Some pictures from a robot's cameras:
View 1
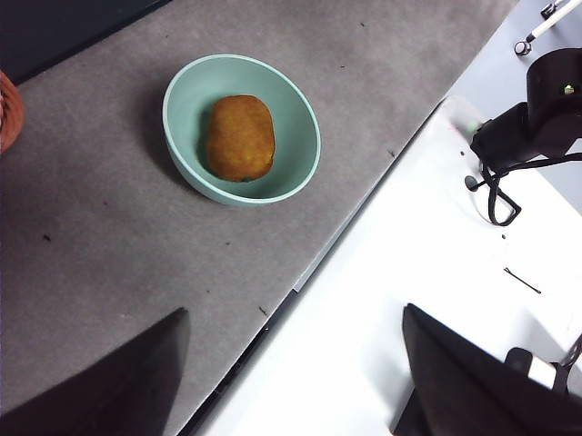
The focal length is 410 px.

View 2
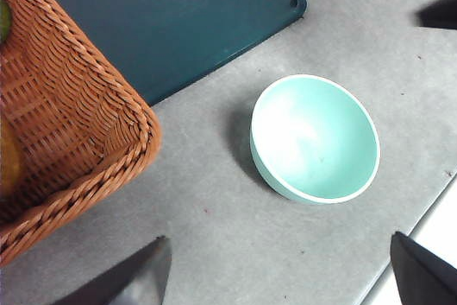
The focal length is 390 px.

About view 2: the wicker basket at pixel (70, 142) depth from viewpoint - 0.31 m.
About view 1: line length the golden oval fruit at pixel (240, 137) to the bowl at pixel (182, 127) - 0.05 m.
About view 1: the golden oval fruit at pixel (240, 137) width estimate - 0.05 m.
